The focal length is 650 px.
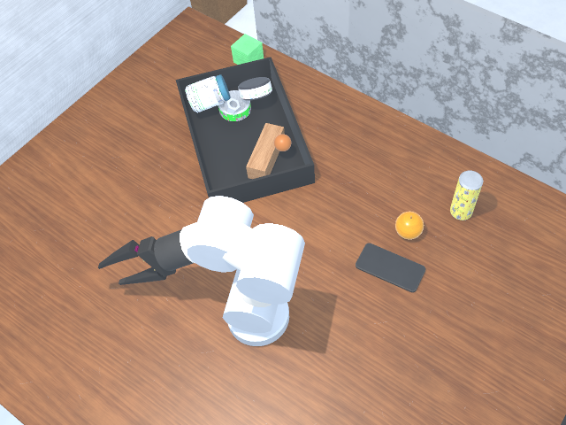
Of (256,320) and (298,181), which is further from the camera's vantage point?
(298,181)

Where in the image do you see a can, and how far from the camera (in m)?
[255, 88], 1.646 m

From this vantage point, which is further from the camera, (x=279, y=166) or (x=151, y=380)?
(x=279, y=166)

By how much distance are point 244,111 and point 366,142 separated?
0.328 m

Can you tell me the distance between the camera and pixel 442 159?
1.616 m

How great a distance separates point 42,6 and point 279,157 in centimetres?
65.8

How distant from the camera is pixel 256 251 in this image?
3.779 feet

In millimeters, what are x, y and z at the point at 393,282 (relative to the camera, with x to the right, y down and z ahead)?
(247, 156, 1432)

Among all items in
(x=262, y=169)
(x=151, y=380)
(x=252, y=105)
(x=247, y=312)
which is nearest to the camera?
(x=247, y=312)

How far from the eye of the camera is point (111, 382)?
1360 mm

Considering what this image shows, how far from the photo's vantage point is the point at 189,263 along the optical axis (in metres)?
1.294

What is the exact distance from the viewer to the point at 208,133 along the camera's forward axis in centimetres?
170.2

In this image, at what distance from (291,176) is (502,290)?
21.64 inches

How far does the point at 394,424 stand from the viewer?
4.183 feet

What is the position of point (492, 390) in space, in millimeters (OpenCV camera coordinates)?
(424, 360, 1299)

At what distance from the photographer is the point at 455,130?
210.0 centimetres

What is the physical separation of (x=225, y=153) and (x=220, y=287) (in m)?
0.376

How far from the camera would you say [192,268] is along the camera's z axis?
1.492 m

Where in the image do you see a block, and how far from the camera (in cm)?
(264, 152), 159.8 cm
